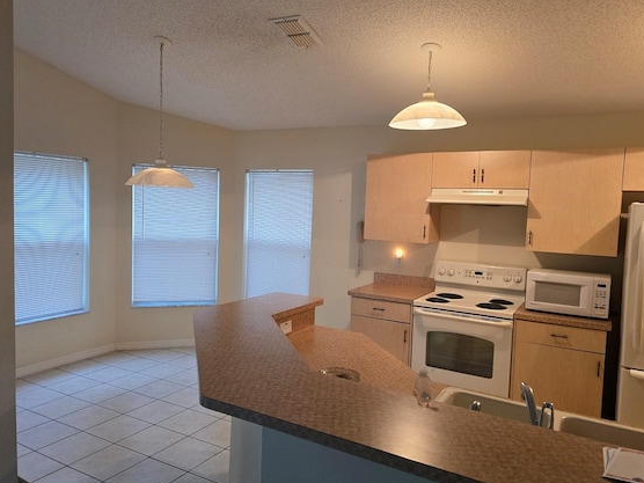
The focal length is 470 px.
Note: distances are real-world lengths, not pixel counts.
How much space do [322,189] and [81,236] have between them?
8.18ft

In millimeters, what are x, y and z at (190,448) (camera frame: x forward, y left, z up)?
(3189, 890, -1407)

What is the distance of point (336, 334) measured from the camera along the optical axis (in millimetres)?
2849

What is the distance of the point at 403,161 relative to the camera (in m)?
4.16

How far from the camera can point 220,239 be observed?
5.59m

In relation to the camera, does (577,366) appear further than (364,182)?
No

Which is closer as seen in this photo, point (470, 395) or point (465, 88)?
point (470, 395)

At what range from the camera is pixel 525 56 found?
2.81 metres

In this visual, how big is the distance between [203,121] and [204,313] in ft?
10.8

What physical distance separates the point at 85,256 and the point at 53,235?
0.39 m

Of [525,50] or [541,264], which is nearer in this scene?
[525,50]

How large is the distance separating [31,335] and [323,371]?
3.61 meters

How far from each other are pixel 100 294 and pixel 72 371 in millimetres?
822

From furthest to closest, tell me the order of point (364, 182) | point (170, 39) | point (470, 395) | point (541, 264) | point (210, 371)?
point (364, 182), point (541, 264), point (170, 39), point (470, 395), point (210, 371)

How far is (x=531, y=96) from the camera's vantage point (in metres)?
3.47

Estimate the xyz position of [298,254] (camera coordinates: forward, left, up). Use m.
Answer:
(5.31, 0.27, -0.15)

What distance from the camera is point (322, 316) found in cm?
509

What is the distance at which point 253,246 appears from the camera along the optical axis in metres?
5.59

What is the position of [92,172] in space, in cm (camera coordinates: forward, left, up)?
(479, 230, 69)

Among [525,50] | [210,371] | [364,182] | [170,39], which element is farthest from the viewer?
[364,182]

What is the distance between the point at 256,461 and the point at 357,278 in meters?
3.36

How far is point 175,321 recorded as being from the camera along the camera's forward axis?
17.9 ft

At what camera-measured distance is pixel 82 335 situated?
4.90 meters
